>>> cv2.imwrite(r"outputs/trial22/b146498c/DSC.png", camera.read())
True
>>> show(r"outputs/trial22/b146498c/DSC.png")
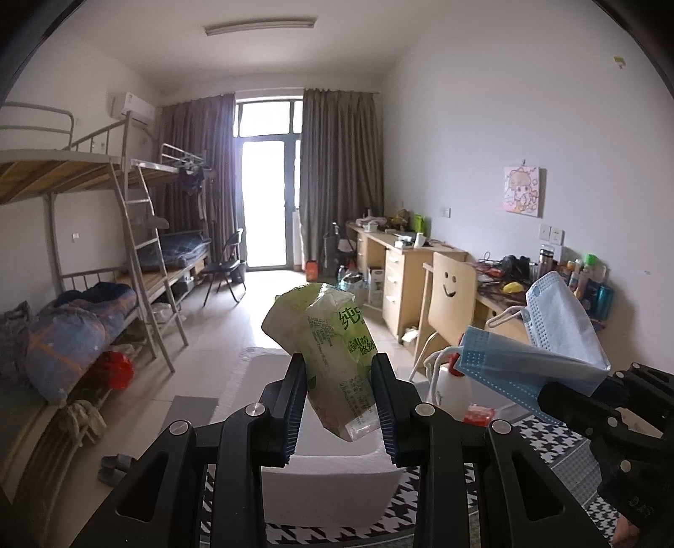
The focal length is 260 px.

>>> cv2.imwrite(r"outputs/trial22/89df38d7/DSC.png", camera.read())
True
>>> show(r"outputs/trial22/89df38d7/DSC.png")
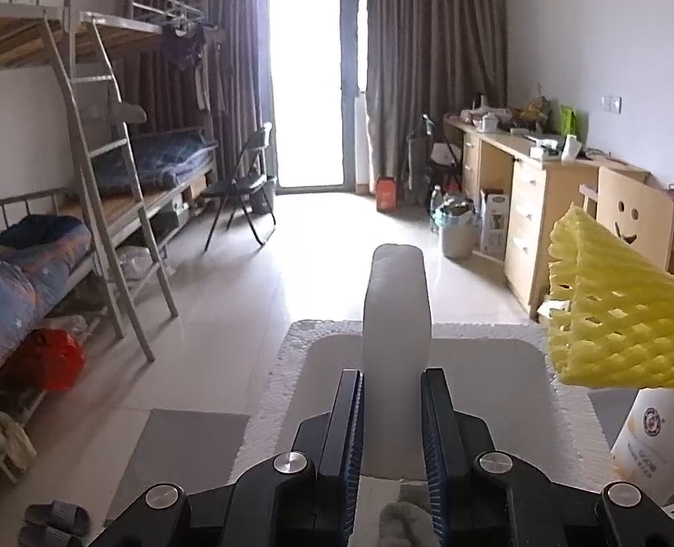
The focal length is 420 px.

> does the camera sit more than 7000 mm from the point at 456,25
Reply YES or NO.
NO
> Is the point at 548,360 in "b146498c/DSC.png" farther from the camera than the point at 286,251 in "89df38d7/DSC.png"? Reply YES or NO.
NO
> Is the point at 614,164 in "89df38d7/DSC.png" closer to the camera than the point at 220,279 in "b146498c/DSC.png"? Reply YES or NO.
YES
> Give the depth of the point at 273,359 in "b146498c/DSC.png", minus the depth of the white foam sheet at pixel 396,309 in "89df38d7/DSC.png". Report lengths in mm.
173 mm
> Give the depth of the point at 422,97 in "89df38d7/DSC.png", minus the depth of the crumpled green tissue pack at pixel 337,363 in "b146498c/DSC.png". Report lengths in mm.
3158 mm
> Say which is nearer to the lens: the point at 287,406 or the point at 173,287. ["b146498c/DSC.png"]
The point at 287,406
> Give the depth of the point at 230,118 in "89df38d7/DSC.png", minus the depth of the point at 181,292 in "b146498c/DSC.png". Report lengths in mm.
731 mm
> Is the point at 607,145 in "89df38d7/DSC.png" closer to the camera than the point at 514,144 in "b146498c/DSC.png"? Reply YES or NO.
NO
